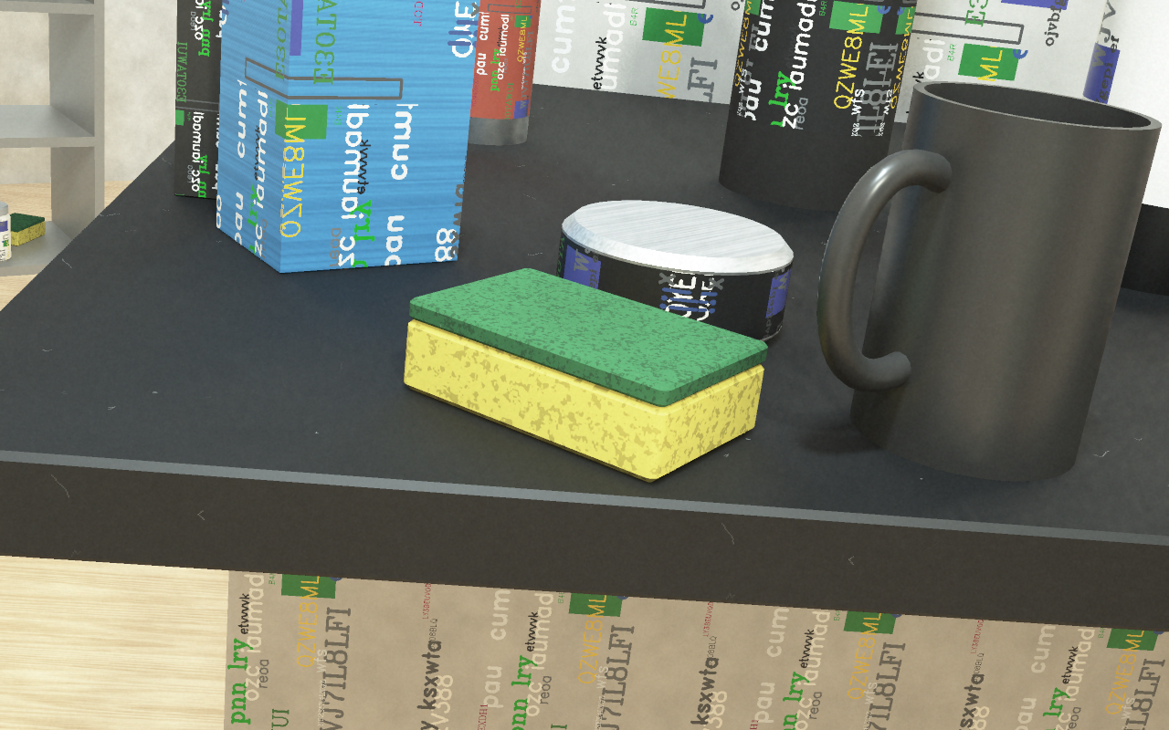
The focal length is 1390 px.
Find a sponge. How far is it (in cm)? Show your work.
Position in the image: (585, 370)
Opposite edges: (413, 319), (753, 426)
Size in pixels = √((753 − 413)² + (426 − 319)²) = 356 px
True size ≈ 10.6 cm
Distance = focal length × true size / size in pixels = 1390 × 10.6 / 356 = 41.4 cm
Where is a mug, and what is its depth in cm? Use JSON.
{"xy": [987, 276], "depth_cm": 38.9}
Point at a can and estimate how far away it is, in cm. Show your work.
Position in the image: (681, 262)
Opposite edges: (564, 220), (787, 290)
Size in pixels = √((787 − 564)² + (290 − 220)²) = 234 px
True size ≈ 8.4 cm
Distance = focal length × true size / size in pixels = 1390 × 8.4 / 234 = 49.9 cm
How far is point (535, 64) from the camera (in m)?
1.015
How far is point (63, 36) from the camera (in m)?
2.377
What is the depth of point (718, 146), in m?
0.863
